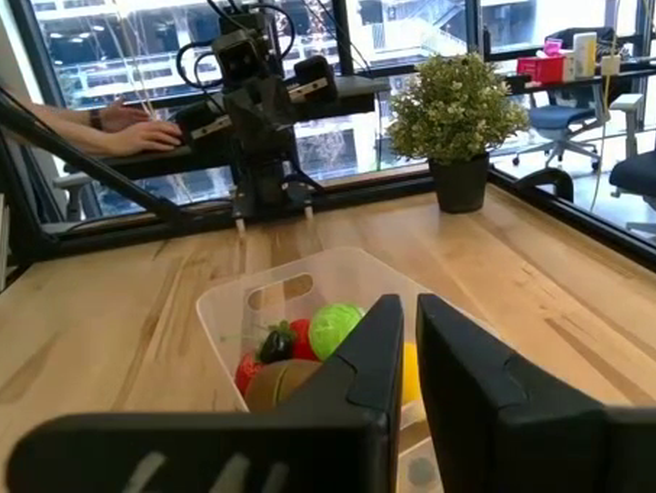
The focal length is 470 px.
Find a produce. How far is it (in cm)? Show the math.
Pixel: (335, 321)
Edge pixels: (311, 347), (348, 304)
Apparent size = sqrt((348 - 311)^2 + (347 - 304)^2) = 57 px
Actual size: about 4.0 cm
Depth = focal length * actual size / apparent size = 470 * 4.0 / 57 = 33.0 cm
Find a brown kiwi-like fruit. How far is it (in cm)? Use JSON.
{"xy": [283, 376], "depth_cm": 30.7}
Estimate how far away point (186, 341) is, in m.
0.449
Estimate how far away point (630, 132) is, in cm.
275.4
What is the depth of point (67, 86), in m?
3.173
